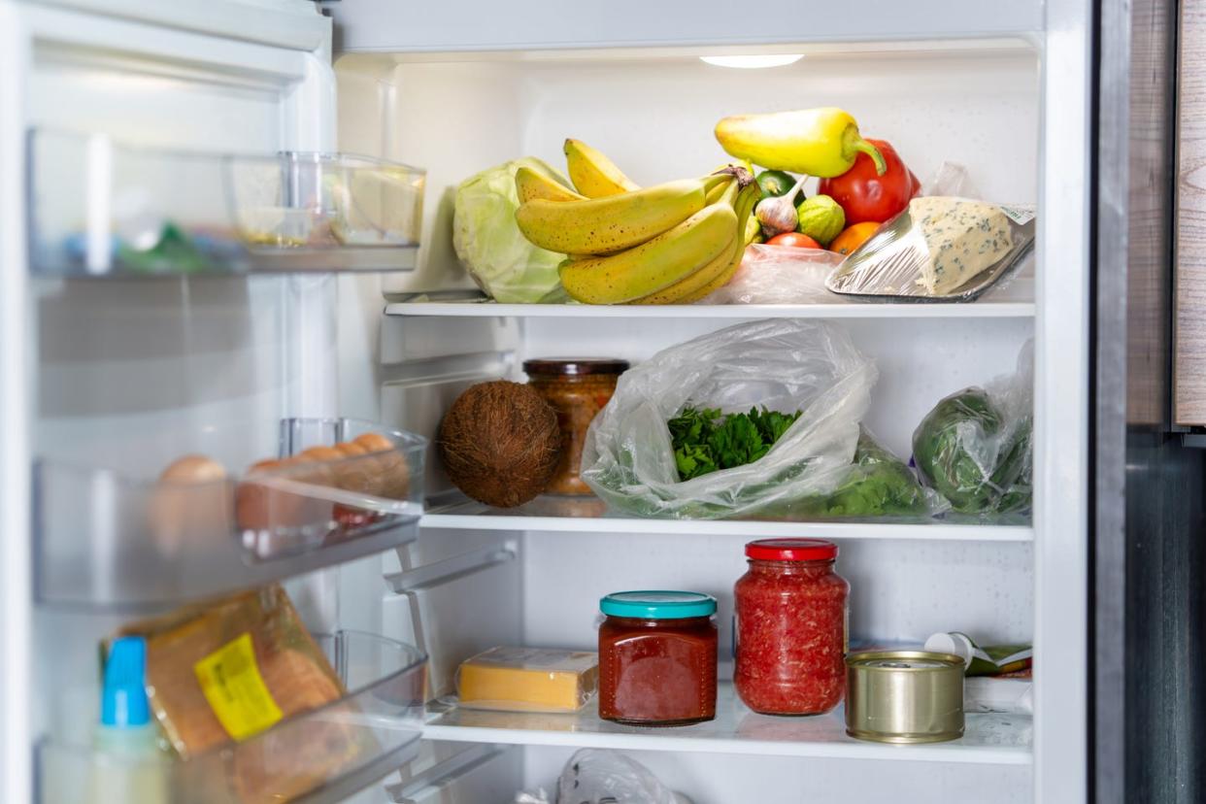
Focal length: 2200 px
Q1. Please compute the straight-line distance between the banana bunch at (636, 229) and the ripe banana at (612, 216).
A1. My estimate is 0.02 metres.

Q2. Please compute the straight-line distance between the clear plastic bag at (733, 387) and the transparent door bin at (214, 209).
A2. My estimate is 0.59 metres.

Q3. Please compute the straight-line distance between the jar of tomato sauce at (790, 627) and the cheese in plastic wrap at (938, 251).
A3. My estimate is 0.29 metres.

Q4. Please compute the straight-line distance between point (49, 156) and point (800, 13).
A4. My estimate is 0.55 metres.

Q5. Please compute the straight-line distance between point (560, 36) and point (1205, 283).
A5. My estimate is 0.47 metres.

